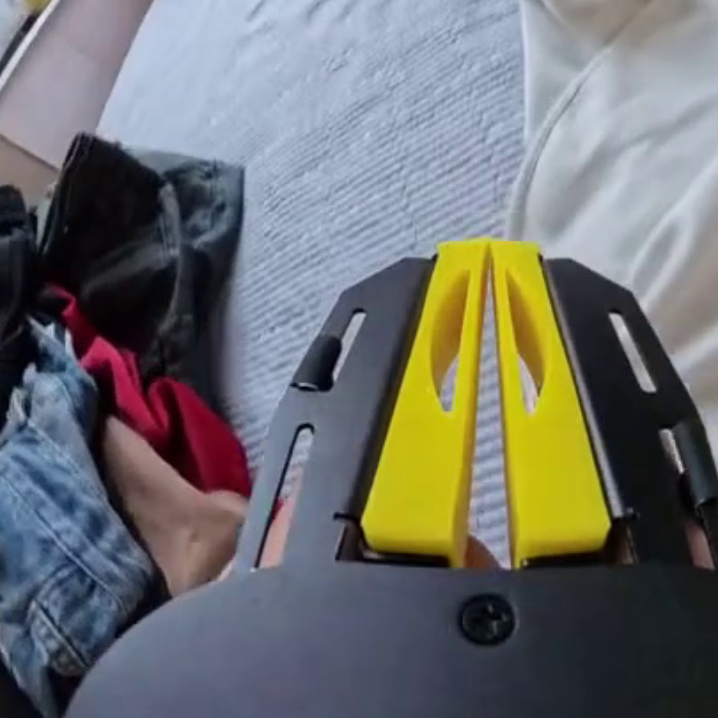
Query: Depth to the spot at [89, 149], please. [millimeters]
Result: 406
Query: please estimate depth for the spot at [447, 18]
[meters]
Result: 0.344
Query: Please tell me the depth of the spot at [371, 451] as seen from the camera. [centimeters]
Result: 8.0
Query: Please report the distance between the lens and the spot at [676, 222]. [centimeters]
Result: 19.1
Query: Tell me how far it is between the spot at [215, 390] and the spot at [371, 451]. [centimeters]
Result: 35.4
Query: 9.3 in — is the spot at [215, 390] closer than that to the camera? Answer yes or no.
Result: no
